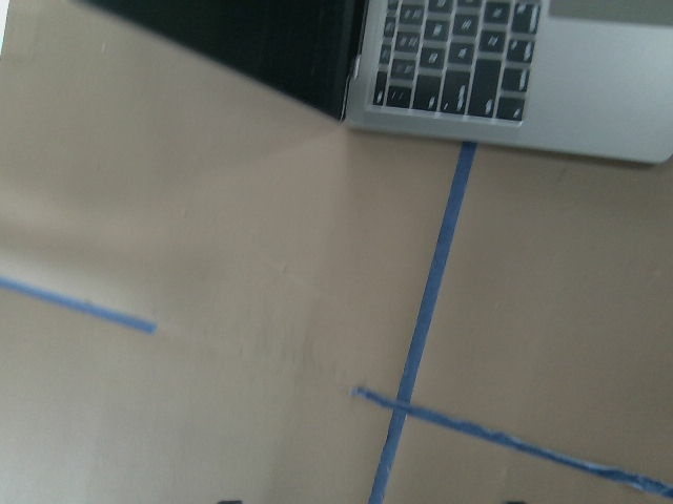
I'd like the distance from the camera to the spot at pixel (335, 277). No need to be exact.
37 centimeters
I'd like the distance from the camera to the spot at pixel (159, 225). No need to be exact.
40 centimeters
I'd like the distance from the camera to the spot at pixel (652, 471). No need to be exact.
32 centimeters
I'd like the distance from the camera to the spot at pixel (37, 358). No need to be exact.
43 centimeters
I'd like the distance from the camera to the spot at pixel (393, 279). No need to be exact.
36 centimeters
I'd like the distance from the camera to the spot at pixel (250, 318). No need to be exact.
38 centimeters
